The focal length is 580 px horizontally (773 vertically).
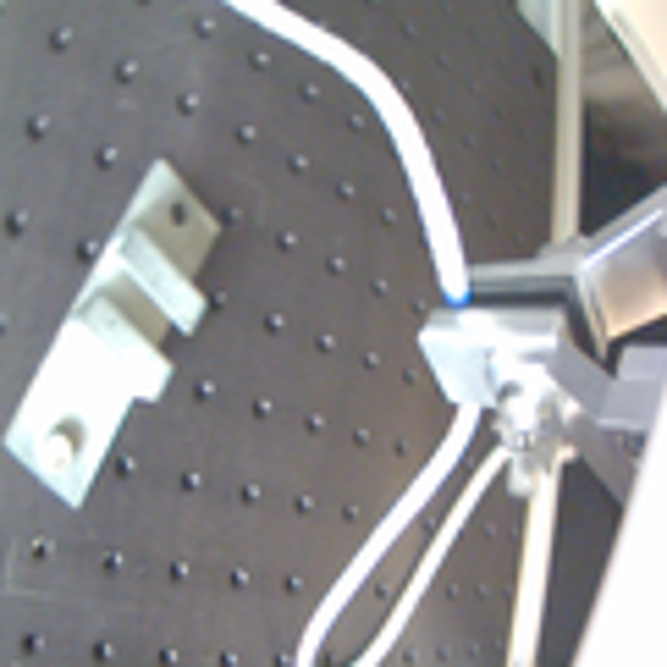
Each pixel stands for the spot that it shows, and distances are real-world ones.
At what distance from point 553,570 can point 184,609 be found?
0.824 ft

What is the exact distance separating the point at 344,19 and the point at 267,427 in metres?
0.14

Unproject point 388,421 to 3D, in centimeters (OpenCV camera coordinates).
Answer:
(2.5, 3.0, 25.7)

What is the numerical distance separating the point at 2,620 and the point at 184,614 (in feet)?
0.21

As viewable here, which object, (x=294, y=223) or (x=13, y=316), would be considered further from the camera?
(x=294, y=223)

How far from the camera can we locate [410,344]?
0.27 meters

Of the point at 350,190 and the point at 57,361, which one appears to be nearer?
the point at 57,361

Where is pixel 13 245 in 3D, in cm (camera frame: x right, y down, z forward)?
(-10.1, -2.1, 16.4)

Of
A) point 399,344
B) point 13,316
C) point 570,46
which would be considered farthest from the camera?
point 570,46

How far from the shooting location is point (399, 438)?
261 mm

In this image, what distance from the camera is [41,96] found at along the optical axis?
0.17 meters

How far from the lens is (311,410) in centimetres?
23.3

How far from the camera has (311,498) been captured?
9.11 inches

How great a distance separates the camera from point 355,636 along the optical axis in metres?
0.24

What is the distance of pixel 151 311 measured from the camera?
0.619 ft

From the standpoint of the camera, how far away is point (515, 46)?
1.077 feet

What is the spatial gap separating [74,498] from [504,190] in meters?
0.25
